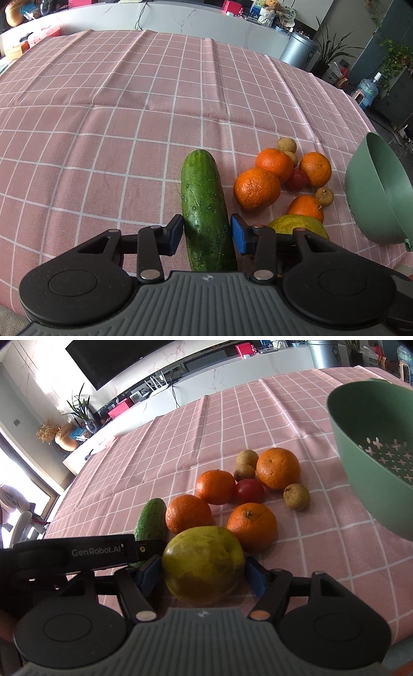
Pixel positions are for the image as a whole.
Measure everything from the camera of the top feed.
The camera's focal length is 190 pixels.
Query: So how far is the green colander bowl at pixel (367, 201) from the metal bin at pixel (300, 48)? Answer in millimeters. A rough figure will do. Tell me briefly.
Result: Straight line: 1552 mm.
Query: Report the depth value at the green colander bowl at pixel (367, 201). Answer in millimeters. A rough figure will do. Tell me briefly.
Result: The depth is 187 mm.
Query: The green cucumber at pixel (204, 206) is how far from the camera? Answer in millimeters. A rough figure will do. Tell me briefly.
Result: The depth is 140 mm.
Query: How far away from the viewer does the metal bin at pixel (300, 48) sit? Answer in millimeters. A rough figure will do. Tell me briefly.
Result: The depth is 1196 mm.
